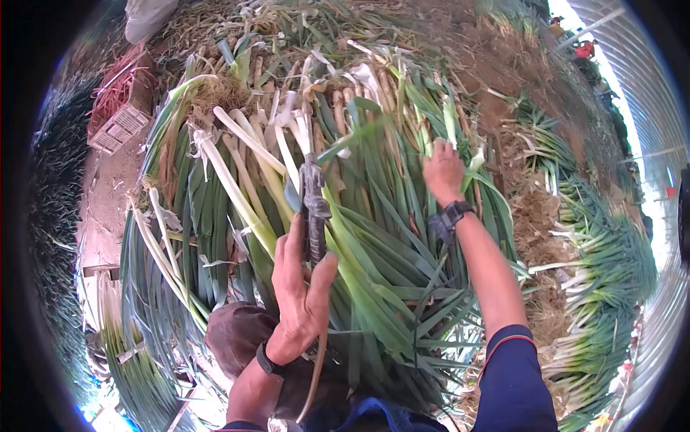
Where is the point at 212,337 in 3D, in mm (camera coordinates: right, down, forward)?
(-244, 194, 266)

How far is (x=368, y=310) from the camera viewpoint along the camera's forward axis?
14.68 inches

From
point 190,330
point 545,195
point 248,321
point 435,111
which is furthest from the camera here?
point 545,195

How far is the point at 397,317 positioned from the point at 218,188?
47.3cm

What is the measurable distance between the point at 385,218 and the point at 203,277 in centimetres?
45.6

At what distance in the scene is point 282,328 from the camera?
0.249 metres

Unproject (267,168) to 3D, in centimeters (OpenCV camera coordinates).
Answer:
(-20.4, -11.2, 44.6)

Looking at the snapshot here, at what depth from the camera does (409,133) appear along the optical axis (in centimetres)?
59.9

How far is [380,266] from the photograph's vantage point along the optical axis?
1.548ft

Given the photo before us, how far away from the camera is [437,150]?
444 mm

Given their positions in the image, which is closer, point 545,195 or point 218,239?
point 218,239

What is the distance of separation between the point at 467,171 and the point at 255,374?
63.8 centimetres

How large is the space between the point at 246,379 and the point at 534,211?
4.588 feet

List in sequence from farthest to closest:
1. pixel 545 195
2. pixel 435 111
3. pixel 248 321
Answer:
pixel 545 195, pixel 435 111, pixel 248 321

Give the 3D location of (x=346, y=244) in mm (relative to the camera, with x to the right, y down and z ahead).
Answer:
(-27, 48, 421)

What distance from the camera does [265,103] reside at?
1.634 ft

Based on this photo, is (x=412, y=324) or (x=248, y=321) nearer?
(x=248, y=321)

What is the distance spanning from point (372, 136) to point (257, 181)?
1.034ft

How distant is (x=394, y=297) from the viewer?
0.398 meters

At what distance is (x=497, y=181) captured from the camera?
77.0 cm

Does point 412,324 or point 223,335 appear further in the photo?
point 412,324

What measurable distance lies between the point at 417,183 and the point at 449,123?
206 mm

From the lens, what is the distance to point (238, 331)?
283 millimetres
